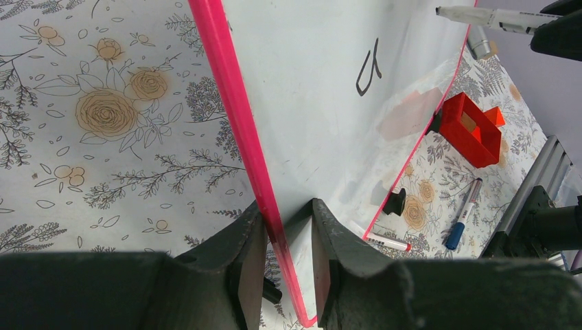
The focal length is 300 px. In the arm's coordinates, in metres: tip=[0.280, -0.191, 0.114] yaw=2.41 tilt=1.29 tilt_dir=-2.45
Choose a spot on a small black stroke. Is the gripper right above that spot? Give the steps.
Small black stroke: pixel (375, 61)
Spot straight below the gripper: (288, 205)
Gap right in the picture ≈ 0.026 m
Gap up in the picture ≈ 0.069 m
Picture right, in the arm's axes = (cos(yaw), sin(yaw)) = (cos(2.41), sin(2.41)) = (-0.744, 0.668)
Picture up, in the arm's axes = (-sin(yaw), cos(yaw)) = (-0.668, -0.744)
Move = gap right × picture right + gap up × picture up = 0.026 × (-0.744, 0.668) + 0.069 × (-0.668, -0.744) = (-0.065, -0.034) m
Goal = tip + move = (0.280, -0.191) + (-0.065, -0.034) = (0.215, -0.225) m
Distance to move = √((-0.065)² + (-0.034)²) = 0.073 m
Lined up (within 0.02 m)? 0.073 ≥ 0.02, so no
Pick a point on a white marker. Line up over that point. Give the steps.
White marker: pixel (512, 20)
Spot straight below the gripper: (288, 205)
Gap right in the picture ≈ 0.088 m
Gap up in the picture ≈ 0.092 m
Picture right, in the arm's axes = (cos(yaw), sin(yaw)) = (cos(2.41), sin(2.41)) = (-0.744, 0.668)
Picture up, in the arm's axes = (-sin(yaw), cos(yaw)) = (-0.668, -0.744)
Move = gap right × picture right + gap up × picture up = 0.088 × (-0.744, 0.668) + 0.092 × (-0.668, -0.744) = (-0.127, -0.010) m
Goal = tip + move = (0.280, -0.191) + (-0.127, -0.010) = (0.153, -0.201) m
Distance to move = √((-0.127)² + (-0.010)²) = 0.127 m
Lined up to begin with (within 0.02 m)? 0.127 ≥ 0.02, so no
